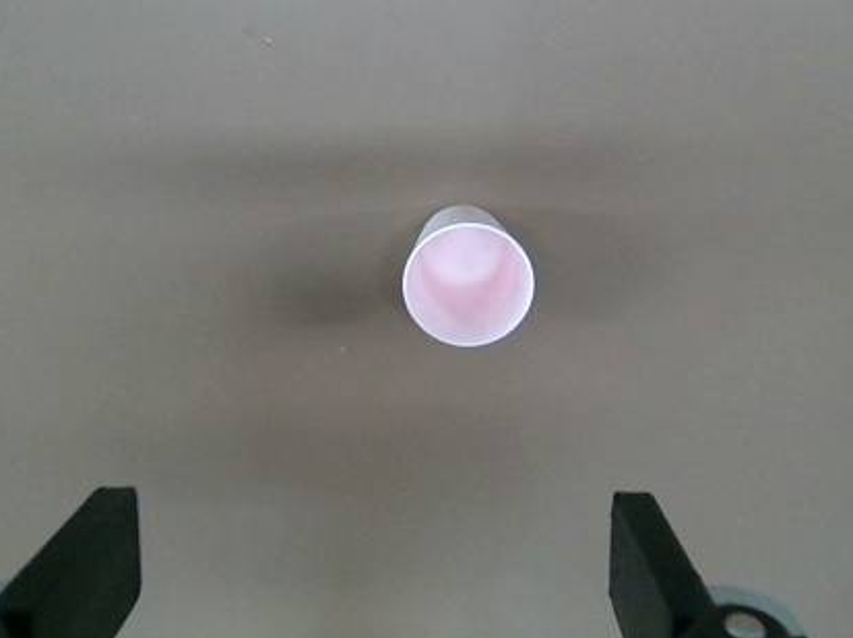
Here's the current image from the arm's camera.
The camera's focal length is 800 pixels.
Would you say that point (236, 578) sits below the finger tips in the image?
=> Yes
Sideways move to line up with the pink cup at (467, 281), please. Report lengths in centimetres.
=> Right: 3.5 centimetres
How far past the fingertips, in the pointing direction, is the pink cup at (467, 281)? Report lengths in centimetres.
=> 38.1 centimetres
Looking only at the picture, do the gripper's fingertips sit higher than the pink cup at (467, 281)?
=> No
